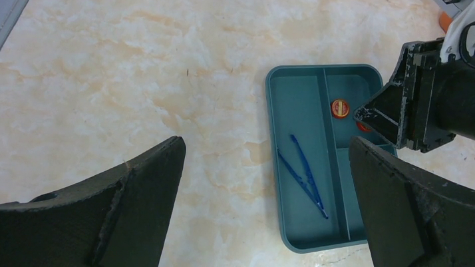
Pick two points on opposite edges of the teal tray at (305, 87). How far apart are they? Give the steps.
Actual span ≈ 21.8 cm
Edge pixels: (325, 65), (343, 246)
Apparent span = √((343 − 325)² + (246 − 65)²) = 182 px
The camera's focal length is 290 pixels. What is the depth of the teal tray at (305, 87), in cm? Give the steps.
Depth = focal length × actual span ÷ apparent span = 290 × 21.8 ÷ 182 = 34.7 cm
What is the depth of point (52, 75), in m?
0.332
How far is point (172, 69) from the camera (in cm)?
35.9
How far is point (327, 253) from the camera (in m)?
0.336
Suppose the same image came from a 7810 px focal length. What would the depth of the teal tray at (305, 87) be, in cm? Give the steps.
Depth = focal length × actual span ÷ apparent span = 7810 × 21.8 ÷ 182 = 935.5 cm
